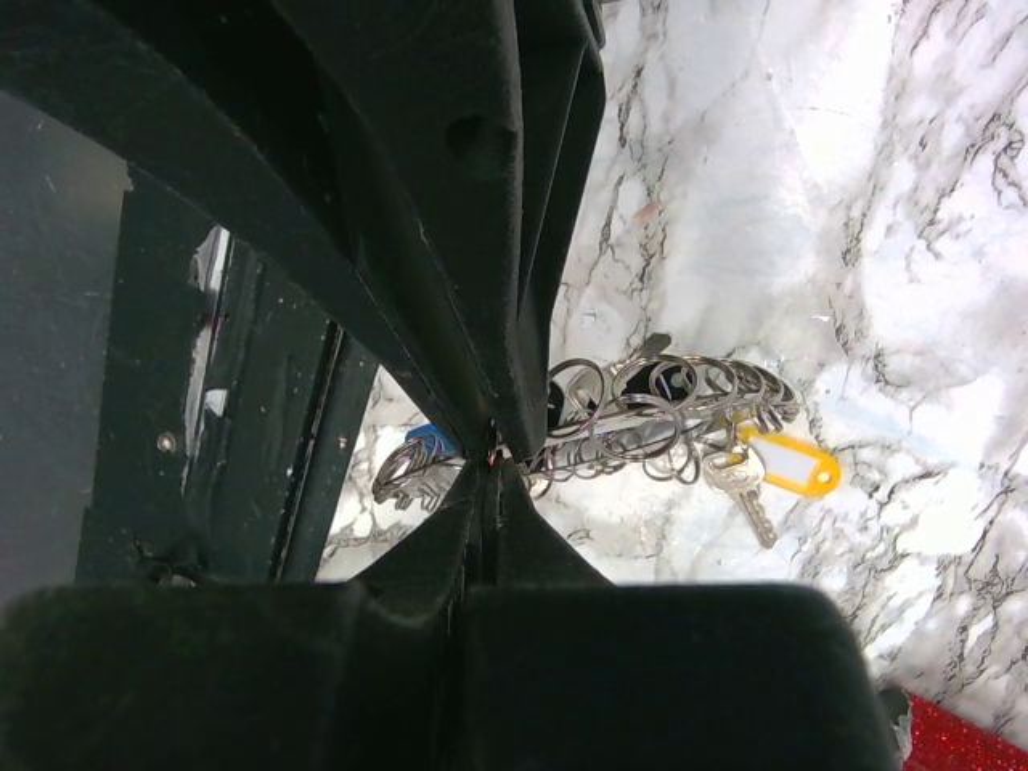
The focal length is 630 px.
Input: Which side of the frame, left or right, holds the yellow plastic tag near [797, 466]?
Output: right
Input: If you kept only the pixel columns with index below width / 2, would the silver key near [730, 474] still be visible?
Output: no
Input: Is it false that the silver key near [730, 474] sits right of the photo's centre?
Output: no
